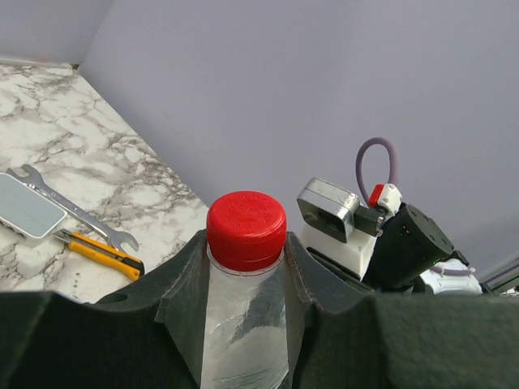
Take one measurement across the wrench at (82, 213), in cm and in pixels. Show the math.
True size ≈ 20.1 cm
Opposite edges: (27, 175), (135, 250)
Size in the image = √((135 − 27)² + (250 − 175)²) = 131 px
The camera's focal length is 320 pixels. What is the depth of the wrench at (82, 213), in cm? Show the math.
Depth = focal length × true size / size in the image = 320 × 20.1 / 131 = 49.1 cm
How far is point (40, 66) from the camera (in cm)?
69.0
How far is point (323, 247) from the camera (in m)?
0.25
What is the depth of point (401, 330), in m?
0.03
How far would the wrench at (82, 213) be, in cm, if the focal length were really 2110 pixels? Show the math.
Depth = focal length × true size / size in the image = 2110 × 20.1 / 131 = 323.7 cm
